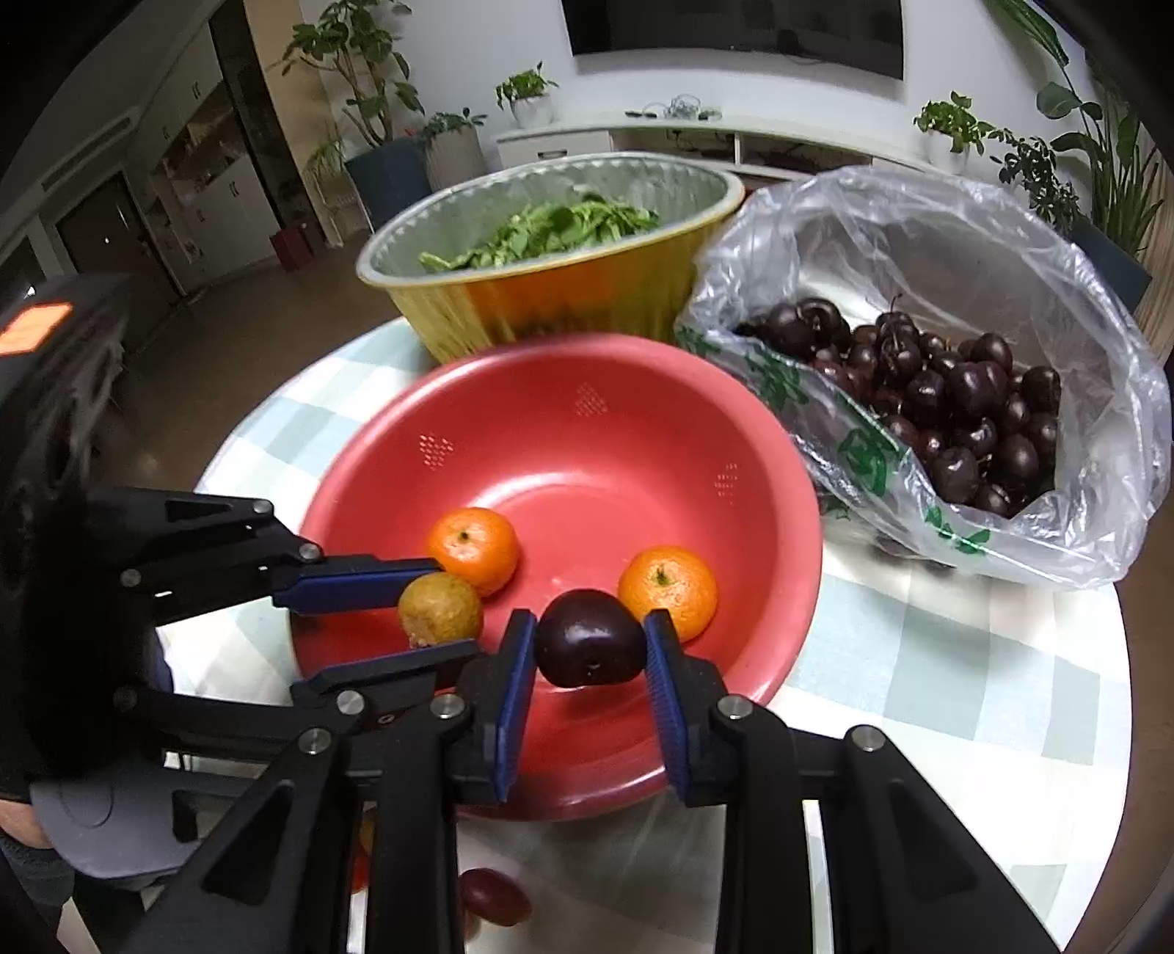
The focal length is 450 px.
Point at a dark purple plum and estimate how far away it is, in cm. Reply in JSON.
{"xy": [591, 637], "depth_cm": 10.8}
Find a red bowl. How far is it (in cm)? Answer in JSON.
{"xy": [588, 441], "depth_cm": 21.9}
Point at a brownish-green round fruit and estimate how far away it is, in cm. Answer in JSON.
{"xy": [439, 607], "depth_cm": 12.8}
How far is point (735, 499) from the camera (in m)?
0.167
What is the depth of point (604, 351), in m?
0.195
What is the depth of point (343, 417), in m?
0.292
